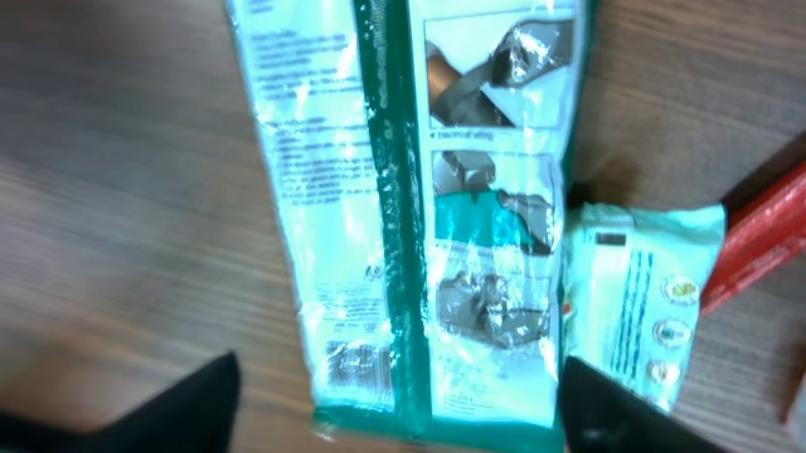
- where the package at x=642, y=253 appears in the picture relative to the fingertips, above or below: Above.
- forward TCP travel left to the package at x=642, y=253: 6.4 centimetres.
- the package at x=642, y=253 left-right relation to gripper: Right.
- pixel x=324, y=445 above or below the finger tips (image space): Below.
